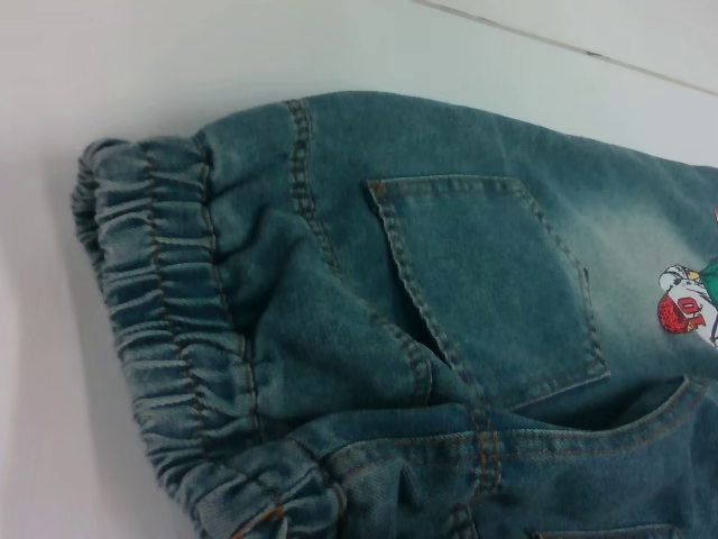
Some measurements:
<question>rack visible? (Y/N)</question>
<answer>N.</answer>
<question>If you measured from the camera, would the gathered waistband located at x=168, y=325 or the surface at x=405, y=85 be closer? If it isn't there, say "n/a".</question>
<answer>gathered waistband located at x=168, y=325</answer>
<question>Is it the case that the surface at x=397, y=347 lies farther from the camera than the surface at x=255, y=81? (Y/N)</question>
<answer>N.</answer>
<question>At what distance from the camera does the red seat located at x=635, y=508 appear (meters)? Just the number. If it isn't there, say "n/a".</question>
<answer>n/a</answer>
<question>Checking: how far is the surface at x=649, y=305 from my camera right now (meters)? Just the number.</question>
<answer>0.389</answer>
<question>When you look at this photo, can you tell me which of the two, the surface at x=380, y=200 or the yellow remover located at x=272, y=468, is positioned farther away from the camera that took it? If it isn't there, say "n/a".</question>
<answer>n/a</answer>
